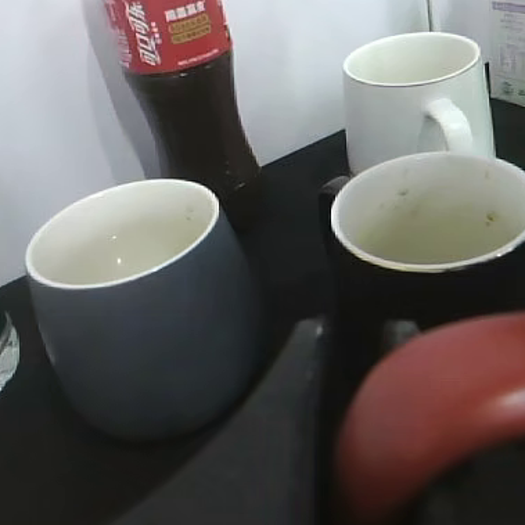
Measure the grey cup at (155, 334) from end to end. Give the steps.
Actual size: about 10.9 cm
Edge pixels: (108, 190), (188, 431)
Size in pixels = sqrt((188 - 108)^2 + (431 - 190)^2) = 254 px
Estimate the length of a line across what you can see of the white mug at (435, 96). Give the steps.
Actual size: about 8.0 cm
Edge pixels: (345, 108), (486, 90)
Size in pixels = sqrt((486 - 345)^2 + (108 - 90)^2) = 142 px
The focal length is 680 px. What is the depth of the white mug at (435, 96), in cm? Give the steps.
Depth = focal length * actual size / size in pixels = 680 * 8.0 / 142 = 38.3 cm
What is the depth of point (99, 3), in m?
0.383
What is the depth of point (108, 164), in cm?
41.5
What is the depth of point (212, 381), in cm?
27.4
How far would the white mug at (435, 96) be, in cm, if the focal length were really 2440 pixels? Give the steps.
Depth = focal length * actual size / size in pixels = 2440 * 8.0 / 142 = 137.5 cm
